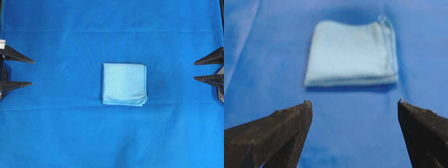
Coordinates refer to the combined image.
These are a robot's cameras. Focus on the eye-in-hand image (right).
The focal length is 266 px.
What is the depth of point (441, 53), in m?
0.46
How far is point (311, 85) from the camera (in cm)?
41.9
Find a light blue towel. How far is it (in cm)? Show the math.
Position in the image: (351, 54)
Opposite edges: (309, 54), (395, 51)
Size in the image = sqrt((395 - 309)**2 + (54 - 51)**2) = 86 px
Actual size ~ 14.7 cm
Depth = focal length * actual size / size in the image = 266 * 14.7 / 86 = 45.5 cm
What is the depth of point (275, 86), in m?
0.42
